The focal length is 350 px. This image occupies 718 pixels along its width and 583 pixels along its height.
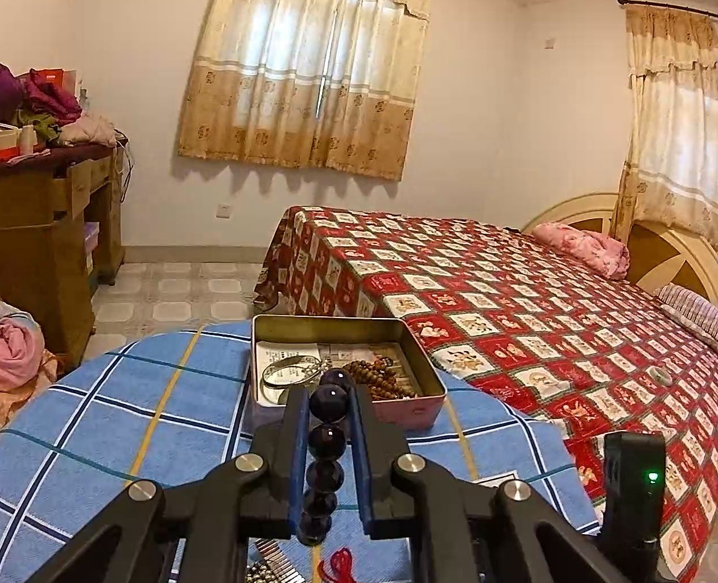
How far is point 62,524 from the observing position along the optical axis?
0.14 m

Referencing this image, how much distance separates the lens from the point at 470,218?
281.1 centimetres

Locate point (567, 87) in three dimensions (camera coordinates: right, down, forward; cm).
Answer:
(160.6, -153.0, 196.1)

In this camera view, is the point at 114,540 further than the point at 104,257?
No

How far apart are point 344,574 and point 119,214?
2079mm

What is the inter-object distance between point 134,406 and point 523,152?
2938 mm

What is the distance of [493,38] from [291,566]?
3.24 metres

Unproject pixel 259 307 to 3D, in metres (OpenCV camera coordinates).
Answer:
(-0.499, 0.079, 1.708)

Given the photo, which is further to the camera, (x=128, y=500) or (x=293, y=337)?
(x=293, y=337)

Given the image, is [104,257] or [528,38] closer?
[104,257]

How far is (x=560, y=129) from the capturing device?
209.4cm

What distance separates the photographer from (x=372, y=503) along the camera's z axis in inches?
2.66

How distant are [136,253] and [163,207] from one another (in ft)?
1.13

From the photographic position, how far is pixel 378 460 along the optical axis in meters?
0.08

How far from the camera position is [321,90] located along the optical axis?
188.7 cm

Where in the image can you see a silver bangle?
(285,368)

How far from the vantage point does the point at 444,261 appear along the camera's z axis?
3.391ft

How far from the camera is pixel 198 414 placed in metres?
0.30
